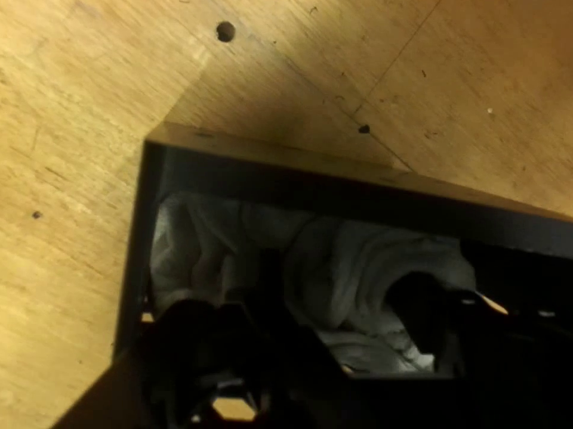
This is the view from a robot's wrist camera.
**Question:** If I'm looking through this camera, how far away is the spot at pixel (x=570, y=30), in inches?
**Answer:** 10.3 in

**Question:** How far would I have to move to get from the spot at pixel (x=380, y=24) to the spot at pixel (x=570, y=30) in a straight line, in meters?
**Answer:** 0.115 m

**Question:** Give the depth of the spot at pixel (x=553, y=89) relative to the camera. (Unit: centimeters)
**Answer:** 26.8 cm

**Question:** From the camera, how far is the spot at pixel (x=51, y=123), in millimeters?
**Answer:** 207 mm

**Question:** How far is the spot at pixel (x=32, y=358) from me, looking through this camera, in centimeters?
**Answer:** 23.2 cm

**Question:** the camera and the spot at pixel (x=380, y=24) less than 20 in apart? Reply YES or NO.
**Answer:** YES

